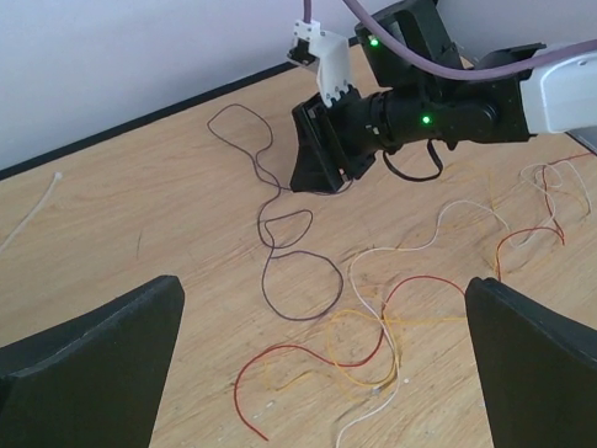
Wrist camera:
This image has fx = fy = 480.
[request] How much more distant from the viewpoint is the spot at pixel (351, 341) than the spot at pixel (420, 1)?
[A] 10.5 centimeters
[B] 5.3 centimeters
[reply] A
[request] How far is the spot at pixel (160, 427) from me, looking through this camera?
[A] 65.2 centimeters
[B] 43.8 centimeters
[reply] B
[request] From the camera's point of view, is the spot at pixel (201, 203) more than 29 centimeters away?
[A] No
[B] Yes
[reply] B
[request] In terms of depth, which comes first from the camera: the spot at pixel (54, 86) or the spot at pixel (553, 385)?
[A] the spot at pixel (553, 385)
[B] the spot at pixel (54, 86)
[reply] A
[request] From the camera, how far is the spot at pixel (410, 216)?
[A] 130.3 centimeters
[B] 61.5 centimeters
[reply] B
